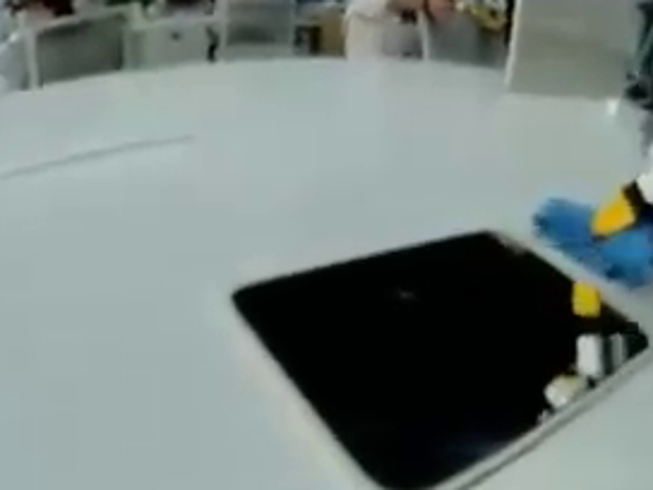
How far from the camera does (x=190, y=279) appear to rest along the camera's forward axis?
305 mm

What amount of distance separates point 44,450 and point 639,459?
0.284 meters

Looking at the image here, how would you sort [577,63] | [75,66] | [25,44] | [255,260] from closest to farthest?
[255,260], [577,63], [25,44], [75,66]

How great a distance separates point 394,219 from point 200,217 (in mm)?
153

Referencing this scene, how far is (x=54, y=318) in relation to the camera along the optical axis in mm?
260

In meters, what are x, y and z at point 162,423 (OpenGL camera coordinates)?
(-0.071, -0.077, -0.203)

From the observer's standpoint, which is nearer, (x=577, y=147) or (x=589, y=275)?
(x=589, y=275)

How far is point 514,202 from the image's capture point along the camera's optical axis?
48.1 cm

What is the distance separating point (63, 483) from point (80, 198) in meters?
0.301

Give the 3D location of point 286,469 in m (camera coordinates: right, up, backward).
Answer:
(-0.015, -0.089, -0.189)

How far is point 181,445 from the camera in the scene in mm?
194

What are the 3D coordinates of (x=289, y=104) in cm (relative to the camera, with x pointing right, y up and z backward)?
(-5.2, 21.5, -75.8)

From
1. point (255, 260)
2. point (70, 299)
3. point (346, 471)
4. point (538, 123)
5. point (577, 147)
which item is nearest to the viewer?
point (346, 471)

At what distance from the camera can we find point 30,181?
445 millimetres

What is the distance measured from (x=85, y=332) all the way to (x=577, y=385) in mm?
270

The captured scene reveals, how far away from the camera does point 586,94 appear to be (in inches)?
50.76

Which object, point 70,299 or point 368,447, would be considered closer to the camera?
point 368,447

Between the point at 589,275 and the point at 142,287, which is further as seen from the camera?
the point at 589,275

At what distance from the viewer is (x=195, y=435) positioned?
0.653ft

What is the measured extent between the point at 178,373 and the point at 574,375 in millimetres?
211

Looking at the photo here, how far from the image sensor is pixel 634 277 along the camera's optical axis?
0.359 metres

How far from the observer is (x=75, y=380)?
0.219m

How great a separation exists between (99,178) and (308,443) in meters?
0.359
